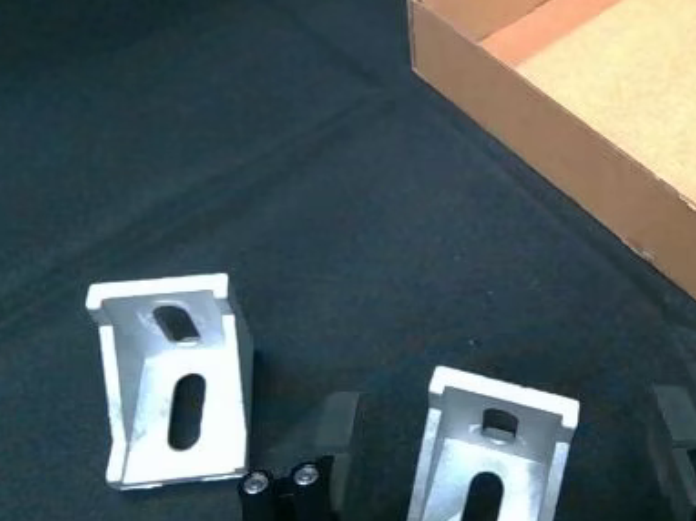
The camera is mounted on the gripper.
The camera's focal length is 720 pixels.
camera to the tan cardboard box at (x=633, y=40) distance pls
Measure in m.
0.312 meters

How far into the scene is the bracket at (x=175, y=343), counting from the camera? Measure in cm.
20.3 centimeters

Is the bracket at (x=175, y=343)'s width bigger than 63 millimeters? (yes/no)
no

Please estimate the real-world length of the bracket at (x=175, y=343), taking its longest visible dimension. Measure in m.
0.055 meters

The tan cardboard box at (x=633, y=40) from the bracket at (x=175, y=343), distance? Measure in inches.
8.6 inches

